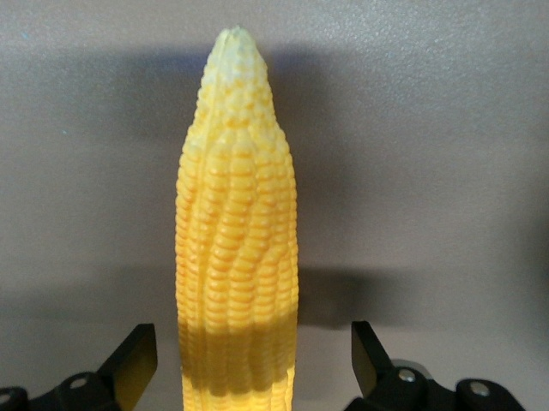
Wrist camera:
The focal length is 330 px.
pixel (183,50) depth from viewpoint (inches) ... 4.8
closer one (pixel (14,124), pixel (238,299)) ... pixel (238,299)
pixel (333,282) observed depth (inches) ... 6.1
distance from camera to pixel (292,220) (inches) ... 4.4
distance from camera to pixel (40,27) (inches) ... 4.8
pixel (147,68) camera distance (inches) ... 4.9
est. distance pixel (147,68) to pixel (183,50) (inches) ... 0.6
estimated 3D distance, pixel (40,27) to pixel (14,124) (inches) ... 1.6
